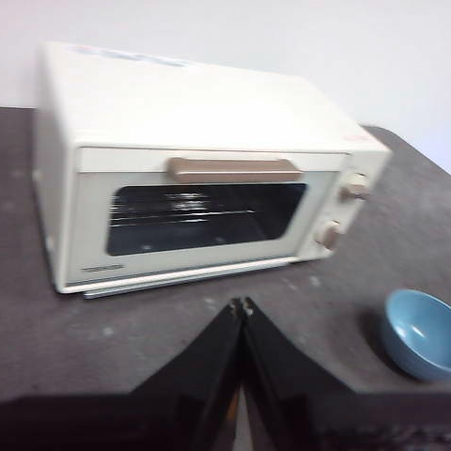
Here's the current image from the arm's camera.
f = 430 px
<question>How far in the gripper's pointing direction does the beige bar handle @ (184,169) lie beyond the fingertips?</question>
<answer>~10.0 inches</answer>
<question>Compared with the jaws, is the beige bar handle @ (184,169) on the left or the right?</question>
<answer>Left</answer>
